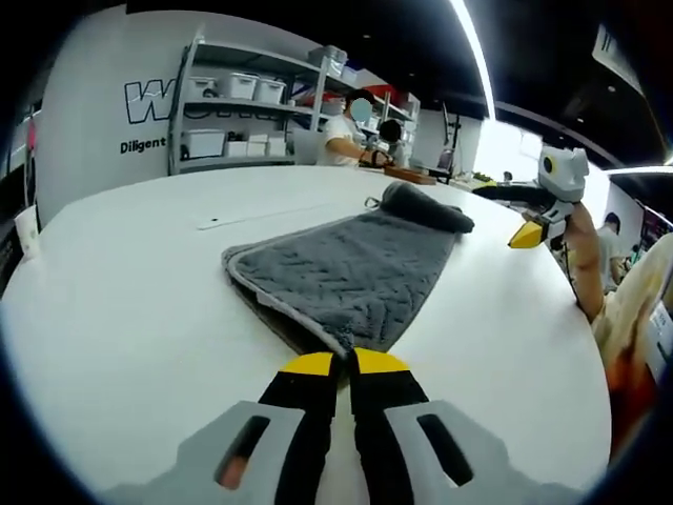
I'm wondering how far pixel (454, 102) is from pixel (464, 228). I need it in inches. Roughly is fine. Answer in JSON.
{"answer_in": 233}

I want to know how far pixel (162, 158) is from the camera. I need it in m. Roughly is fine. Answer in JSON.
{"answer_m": 1.61}

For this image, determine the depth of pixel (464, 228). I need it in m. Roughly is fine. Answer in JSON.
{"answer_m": 0.38}

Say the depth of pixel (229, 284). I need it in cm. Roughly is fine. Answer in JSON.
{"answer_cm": 18}

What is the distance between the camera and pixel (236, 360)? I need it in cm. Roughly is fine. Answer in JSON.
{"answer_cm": 12}

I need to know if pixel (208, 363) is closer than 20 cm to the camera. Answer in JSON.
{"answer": true}

